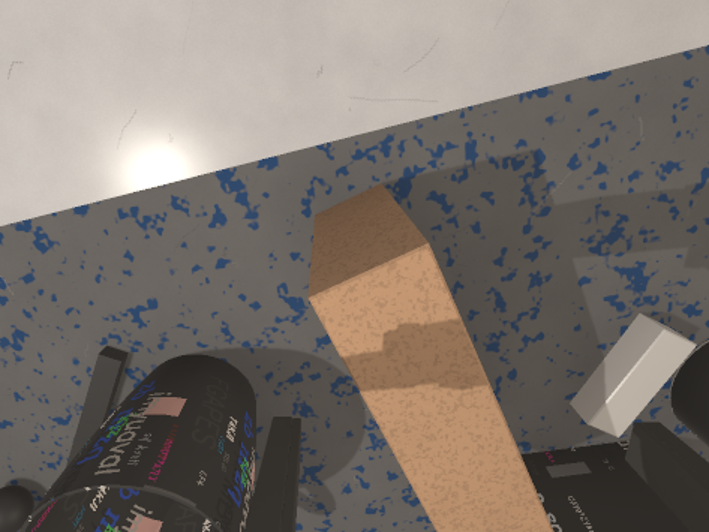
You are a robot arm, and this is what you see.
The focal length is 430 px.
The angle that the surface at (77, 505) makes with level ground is 87°.
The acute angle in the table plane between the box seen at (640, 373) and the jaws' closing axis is 66°.
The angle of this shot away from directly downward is 21°.
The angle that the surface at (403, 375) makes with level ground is 0°.
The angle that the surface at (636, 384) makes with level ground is 0°.
